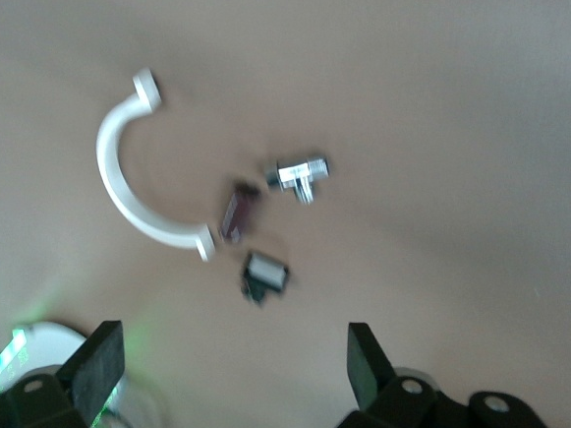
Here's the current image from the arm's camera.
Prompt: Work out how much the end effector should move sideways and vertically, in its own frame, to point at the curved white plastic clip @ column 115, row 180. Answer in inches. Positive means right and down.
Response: [-5.8, -2.4]

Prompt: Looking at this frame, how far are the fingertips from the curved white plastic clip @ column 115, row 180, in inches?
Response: 11.9

